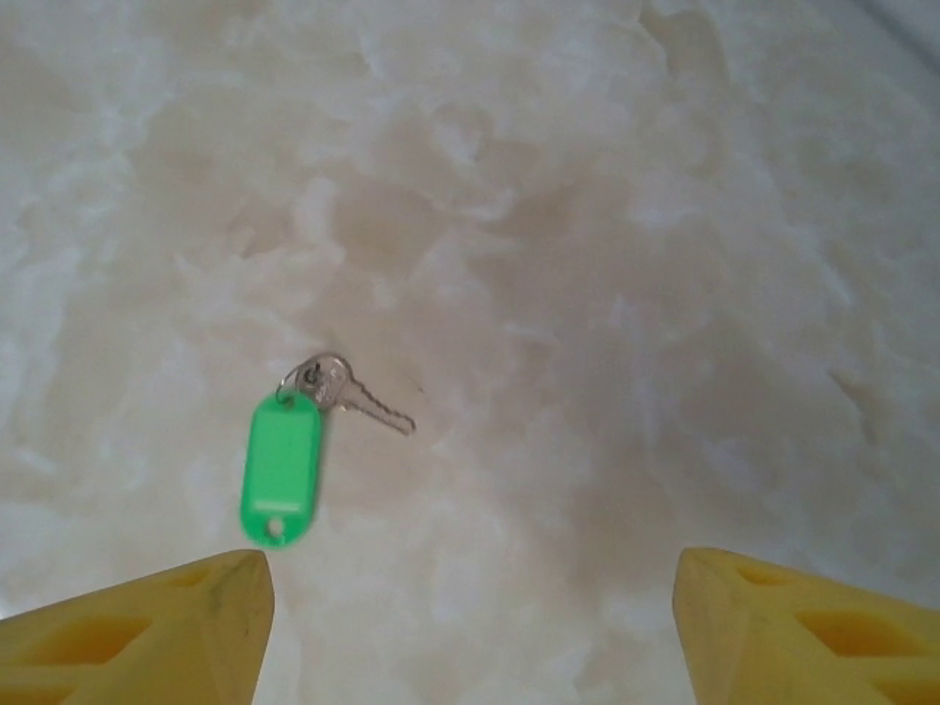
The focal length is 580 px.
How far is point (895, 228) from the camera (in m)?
0.22
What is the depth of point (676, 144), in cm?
21.9
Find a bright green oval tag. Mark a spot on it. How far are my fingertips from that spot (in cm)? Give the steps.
Where the fingertips would meet: at (474, 576), depth ~ 9.3 cm
Bright green oval tag: at (279, 491), depth ~ 17.9 cm
Forward = object depth - fingertip depth = 17.9 - 9.3 = 8.6 cm
Right of the fingertips ~ -6.0 cm
Down from the fingertips ~ 0.6 cm
Straight-line distance = sqrt(forward**2 + right**2 + down**2) = sqrt(8.6**2 + (-6.0)**2 + 0.6**2) = 10.5 cm
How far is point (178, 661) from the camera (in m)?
0.07
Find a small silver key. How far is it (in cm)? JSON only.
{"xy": [328, 381], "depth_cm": 19.1}
